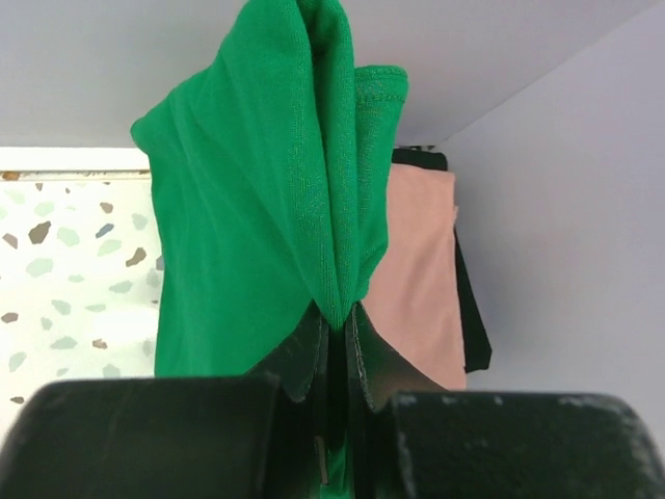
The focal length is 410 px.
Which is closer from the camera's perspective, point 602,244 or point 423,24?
point 423,24

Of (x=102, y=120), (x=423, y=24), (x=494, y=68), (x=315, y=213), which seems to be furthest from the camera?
(x=494, y=68)

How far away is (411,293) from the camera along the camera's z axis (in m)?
0.358

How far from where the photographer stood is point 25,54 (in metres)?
0.216

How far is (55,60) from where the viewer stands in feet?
0.738

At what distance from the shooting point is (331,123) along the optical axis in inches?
4.45

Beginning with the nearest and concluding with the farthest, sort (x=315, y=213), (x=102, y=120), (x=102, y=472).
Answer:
(x=102, y=472) < (x=315, y=213) < (x=102, y=120)

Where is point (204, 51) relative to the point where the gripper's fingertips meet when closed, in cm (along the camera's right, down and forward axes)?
(-7.9, -13.8, 8.9)

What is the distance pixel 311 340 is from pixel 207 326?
0.334ft

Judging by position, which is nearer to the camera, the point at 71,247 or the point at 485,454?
the point at 485,454

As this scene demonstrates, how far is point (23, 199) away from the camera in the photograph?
0.324 meters

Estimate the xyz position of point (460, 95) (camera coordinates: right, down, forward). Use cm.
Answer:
(10.6, -14.2, 35.9)

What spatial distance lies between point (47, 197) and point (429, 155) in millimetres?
348

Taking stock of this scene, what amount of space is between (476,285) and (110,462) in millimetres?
441

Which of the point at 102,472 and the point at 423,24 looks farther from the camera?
the point at 423,24

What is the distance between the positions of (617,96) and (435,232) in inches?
6.74

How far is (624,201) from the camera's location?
0.964 feet

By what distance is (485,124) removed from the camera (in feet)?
1.356

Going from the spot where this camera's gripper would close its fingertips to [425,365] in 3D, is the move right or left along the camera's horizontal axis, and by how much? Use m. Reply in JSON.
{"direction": "right", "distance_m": 0.073}

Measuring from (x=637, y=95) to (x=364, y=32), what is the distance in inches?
7.74

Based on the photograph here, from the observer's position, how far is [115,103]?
0.912ft

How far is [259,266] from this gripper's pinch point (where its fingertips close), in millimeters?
33

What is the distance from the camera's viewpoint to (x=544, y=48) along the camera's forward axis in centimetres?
30.0

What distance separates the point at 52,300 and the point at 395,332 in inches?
10.94

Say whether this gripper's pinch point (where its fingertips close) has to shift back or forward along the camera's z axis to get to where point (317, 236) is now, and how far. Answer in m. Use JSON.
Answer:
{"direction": "back", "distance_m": 0.032}

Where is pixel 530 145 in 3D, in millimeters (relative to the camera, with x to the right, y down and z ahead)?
(170, -100, 365)

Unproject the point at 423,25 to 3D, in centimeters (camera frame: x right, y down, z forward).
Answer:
(5.1, -14.2, 24.9)
